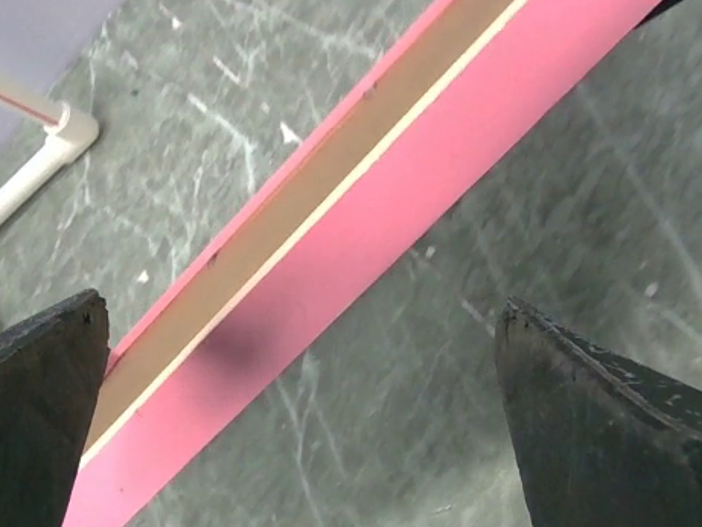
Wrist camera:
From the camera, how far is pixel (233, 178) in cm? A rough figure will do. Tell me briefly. Pixel (233, 178) sits 55 centimetres from the camera.
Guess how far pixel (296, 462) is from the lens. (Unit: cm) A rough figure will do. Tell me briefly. Relative to the camera, pixel (296, 462) sits at a depth of 47 centimetres.
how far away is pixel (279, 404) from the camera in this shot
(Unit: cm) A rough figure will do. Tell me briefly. The estimated depth of pixel (279, 404) from the camera is 49 centimetres.
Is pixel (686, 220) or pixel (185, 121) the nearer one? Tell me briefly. In the depth comparison of pixel (686, 220) and pixel (185, 121), the closer one is pixel (686, 220).
